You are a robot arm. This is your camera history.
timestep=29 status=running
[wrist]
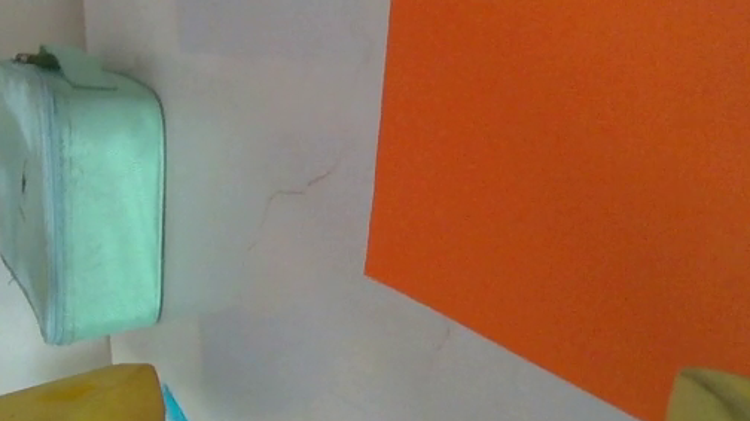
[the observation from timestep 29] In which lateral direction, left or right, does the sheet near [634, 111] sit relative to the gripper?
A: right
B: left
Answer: A
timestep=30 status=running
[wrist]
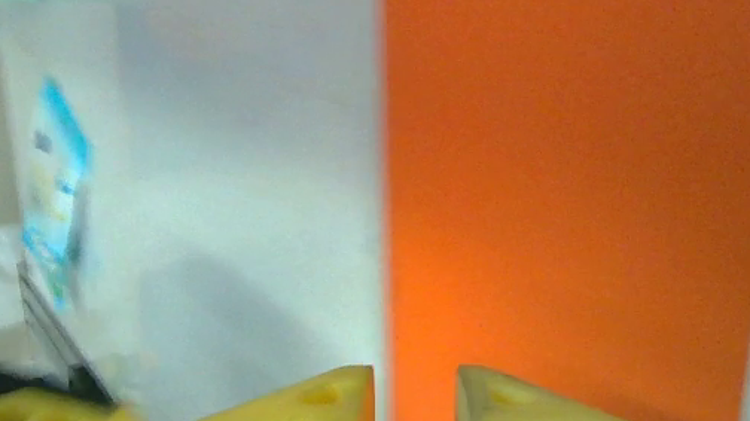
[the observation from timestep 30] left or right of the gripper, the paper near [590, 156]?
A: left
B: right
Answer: B
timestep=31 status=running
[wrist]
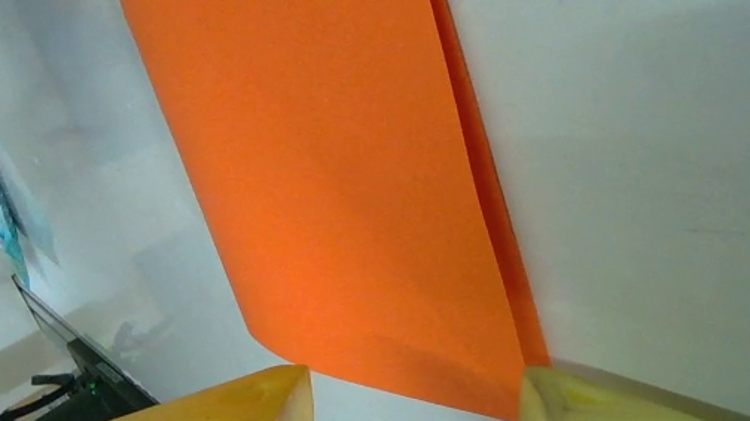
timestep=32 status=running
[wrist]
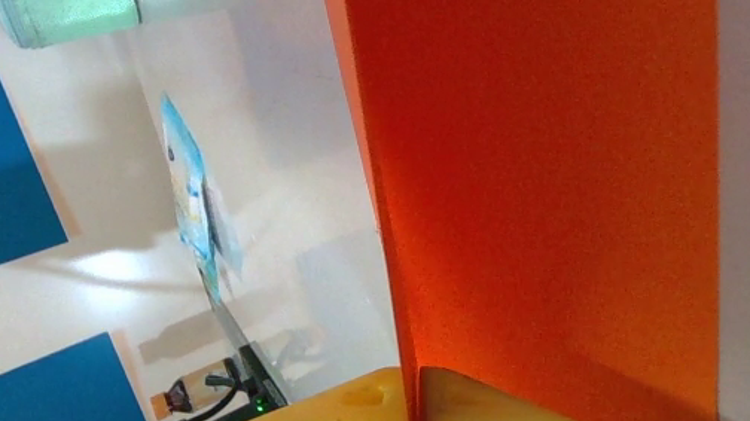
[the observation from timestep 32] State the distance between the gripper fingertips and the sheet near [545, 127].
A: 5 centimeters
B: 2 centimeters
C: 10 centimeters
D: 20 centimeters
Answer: A
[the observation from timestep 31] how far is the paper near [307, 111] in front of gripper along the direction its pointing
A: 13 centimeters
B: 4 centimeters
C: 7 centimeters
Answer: B
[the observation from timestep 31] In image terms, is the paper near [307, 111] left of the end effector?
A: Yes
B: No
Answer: A
